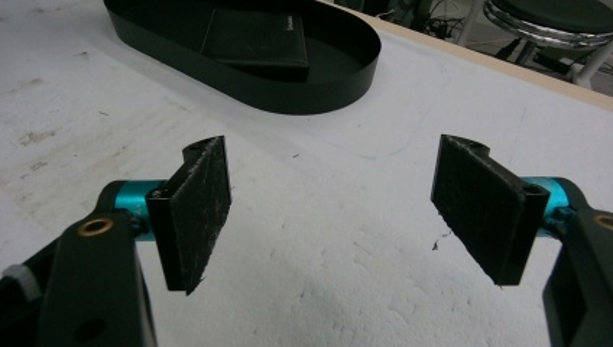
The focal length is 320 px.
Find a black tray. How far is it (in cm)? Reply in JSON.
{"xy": [166, 19], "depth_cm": 35.0}
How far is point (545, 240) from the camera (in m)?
0.19
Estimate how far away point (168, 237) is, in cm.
7.4
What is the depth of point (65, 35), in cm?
31.5
